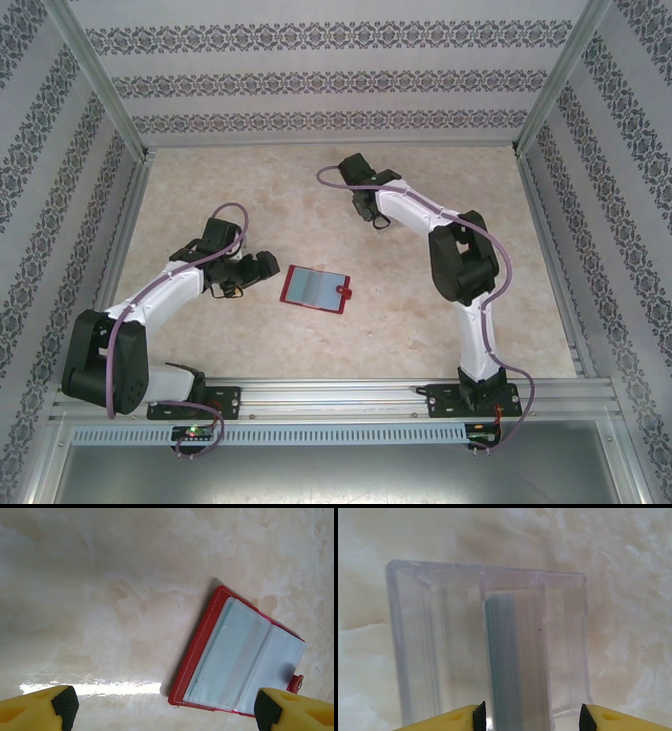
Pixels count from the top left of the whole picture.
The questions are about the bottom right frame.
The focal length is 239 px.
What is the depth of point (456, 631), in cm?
15.0
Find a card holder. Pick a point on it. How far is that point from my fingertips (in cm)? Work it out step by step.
Where the fingertips would meet: at (533, 716), depth ≈ 9.3 cm
Card holder: at (416, 642), depth ≈ 13.9 cm
Forward = object depth - fingertip depth = 13.9 - 9.3 = 4.6 cm
Right of the fingertips ≈ -6.8 cm
Down from the fingertips ≈ -2.6 cm
Total distance = √(forward² + right² + down²) = √(4.6² + (-6.8)² + (-2.6)²) = 8.6 cm
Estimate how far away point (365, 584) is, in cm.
12.8
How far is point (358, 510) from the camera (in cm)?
12.6
